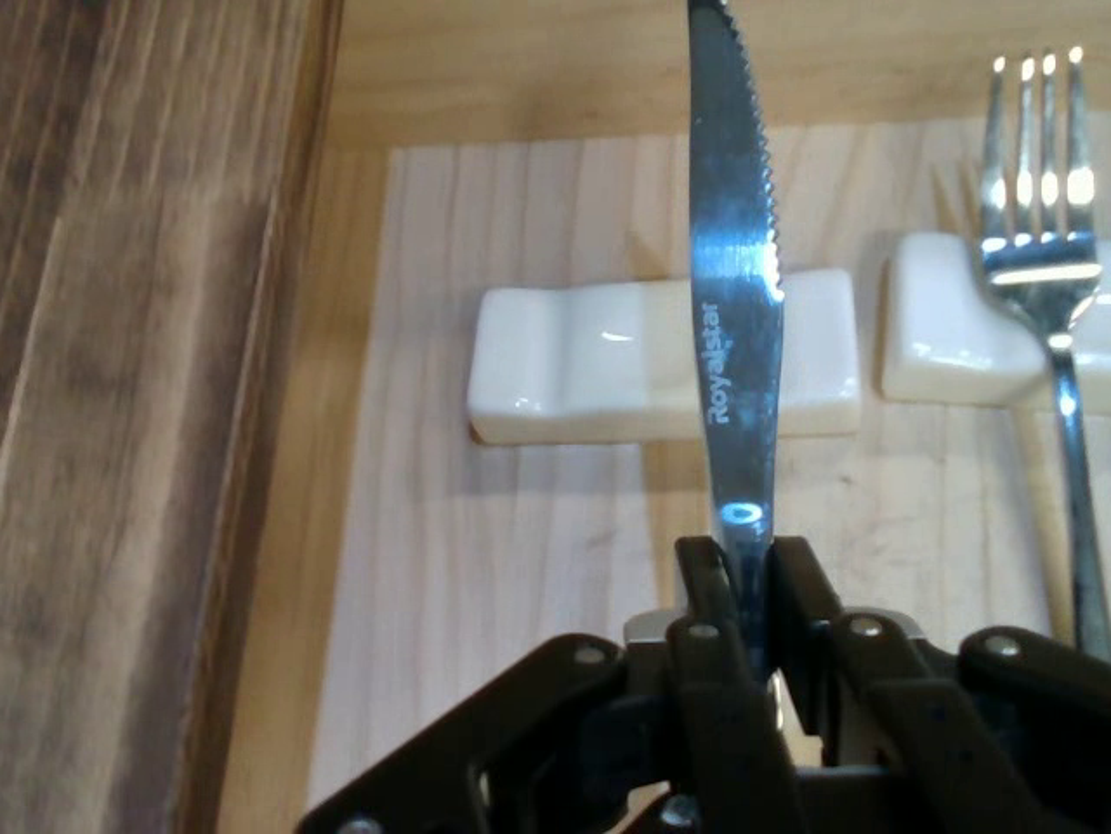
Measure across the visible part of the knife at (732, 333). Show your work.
Actual span: about 1.5 cm
Edge pixels: (692, 335), (781, 332)
Span in pixels = sqrt((781 - 692)^2 + (335 - 332)^2) = 89 px
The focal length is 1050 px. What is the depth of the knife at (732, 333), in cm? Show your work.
Distance from the camera = focal length * actual span / span in pixels = 1050 * 1.5 / 89 = 17.7 cm
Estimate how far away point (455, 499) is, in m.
0.301
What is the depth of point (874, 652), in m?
0.131
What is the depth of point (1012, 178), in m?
0.267
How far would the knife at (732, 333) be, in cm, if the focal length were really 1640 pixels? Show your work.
Distance from the camera = focal length * actual span / span in pixels = 1640 * 1.5 / 89 = 27.6 cm
